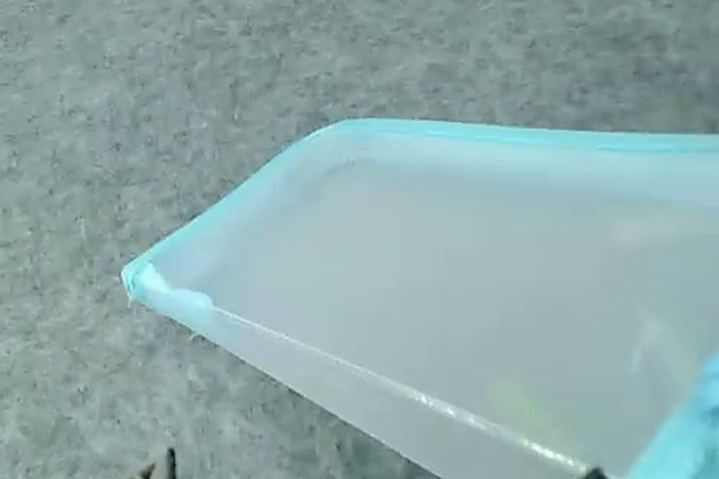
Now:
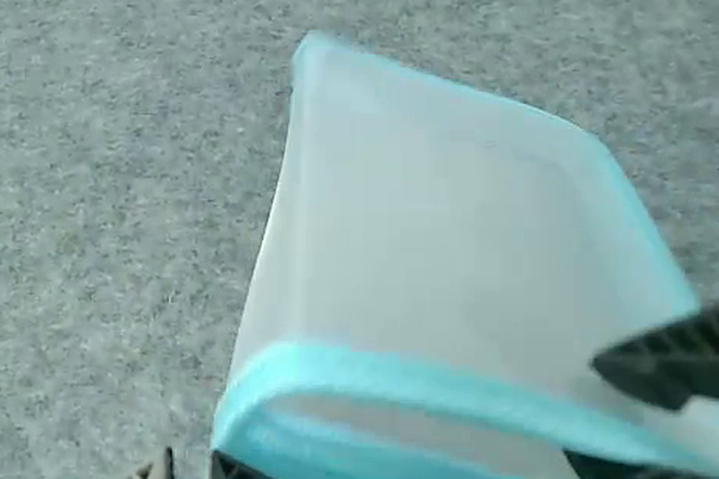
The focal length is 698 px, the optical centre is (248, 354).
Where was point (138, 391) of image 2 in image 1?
[159, 368]
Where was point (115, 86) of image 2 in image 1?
[90, 108]
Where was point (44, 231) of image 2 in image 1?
[55, 250]
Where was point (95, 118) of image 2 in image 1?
[78, 141]
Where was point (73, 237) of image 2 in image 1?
[81, 250]
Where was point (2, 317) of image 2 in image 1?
[36, 329]
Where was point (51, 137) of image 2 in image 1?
[44, 165]
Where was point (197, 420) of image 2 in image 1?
[212, 384]
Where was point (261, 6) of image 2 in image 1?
[203, 6]
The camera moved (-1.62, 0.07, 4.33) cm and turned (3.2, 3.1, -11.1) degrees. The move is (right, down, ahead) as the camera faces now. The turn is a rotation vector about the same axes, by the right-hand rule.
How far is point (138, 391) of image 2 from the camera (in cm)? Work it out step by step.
Same point in image 1: (159, 368)
Lens distortion: small
With the camera's turn undone = (159, 368) rotated by (-3.2, -3.1, 11.1) degrees = (115, 386)
Disparity in x = 115 − 138 = -23 px
Pixels from centre = 115 − 248 = -133 px
Depth = (focal length × move right − pixels from centre × move ahead) / disparity = (698 × (-1.62) − (-133) × 4.33) / (-23) = (-1130.76 − (-575.89)) / (-23) = -554.87 / (-23) = 24.1 cm
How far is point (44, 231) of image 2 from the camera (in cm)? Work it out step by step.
Same point in image 1: (55, 250)
Lens distortion: small
With the camera's turn undone = (55, 250) rotated by (-3.2, -3.1, 11.1) degrees = (36, 249)
Disparity in y = 249 − 231 = 18 px
Pixels from centre = 249 − 354 = -105 px
Depth = (focal length × move down − pixels from centre × move ahead) / disparity = (698 × 0.07 − (-105) × 4.33) / 18 = (48.86 − (-454.65)) / 18 = 503.51 / 18 = 28.0 cm
